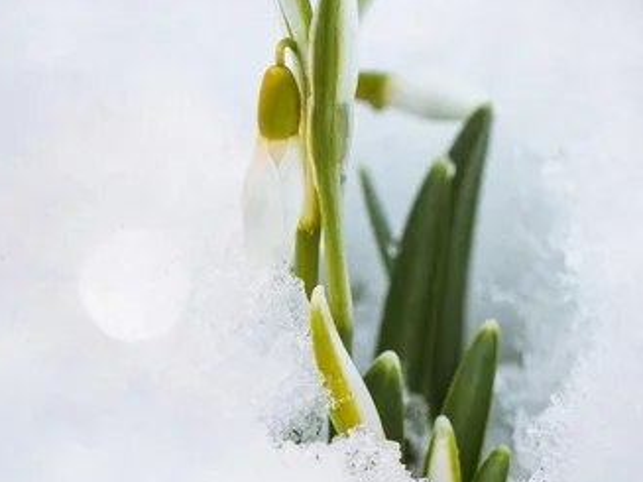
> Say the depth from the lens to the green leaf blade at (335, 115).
Somewhere near 17.5 cm.
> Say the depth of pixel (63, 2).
Somewhere near 18.9 cm.
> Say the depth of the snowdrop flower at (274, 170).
Somewhere near 17.9 cm.
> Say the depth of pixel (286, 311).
Somewhere near 18.3 cm.
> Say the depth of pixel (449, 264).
Somewhere near 19.0 cm.
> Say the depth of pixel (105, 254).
Somewhere near 18.5 cm.
